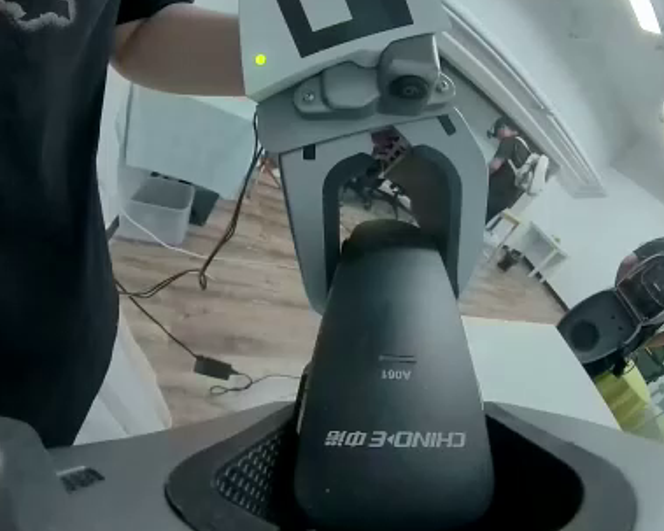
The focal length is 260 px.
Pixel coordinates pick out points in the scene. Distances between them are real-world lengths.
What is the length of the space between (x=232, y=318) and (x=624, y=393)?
217.5 cm

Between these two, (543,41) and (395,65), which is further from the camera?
(543,41)

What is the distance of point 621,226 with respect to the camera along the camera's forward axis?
2.266m

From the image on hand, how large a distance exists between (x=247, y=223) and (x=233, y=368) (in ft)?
3.118

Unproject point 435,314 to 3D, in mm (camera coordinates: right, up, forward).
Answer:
(42, -20, 102)

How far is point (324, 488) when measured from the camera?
59 millimetres

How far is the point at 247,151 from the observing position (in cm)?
109.7

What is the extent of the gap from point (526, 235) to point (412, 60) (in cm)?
458.9

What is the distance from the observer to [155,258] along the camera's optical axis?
48.09 inches

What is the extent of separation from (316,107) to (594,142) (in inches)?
164.59

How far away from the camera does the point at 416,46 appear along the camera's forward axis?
0.095 m

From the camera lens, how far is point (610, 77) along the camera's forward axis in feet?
5.127

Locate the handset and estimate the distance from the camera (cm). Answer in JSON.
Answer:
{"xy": [389, 384], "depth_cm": 8.1}

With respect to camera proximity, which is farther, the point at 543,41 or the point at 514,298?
the point at 514,298

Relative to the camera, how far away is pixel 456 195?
0.136 metres

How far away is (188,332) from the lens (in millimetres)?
1043

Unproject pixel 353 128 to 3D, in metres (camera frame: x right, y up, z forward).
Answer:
(0.008, 0.069, 0.126)

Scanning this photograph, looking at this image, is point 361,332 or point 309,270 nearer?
point 361,332
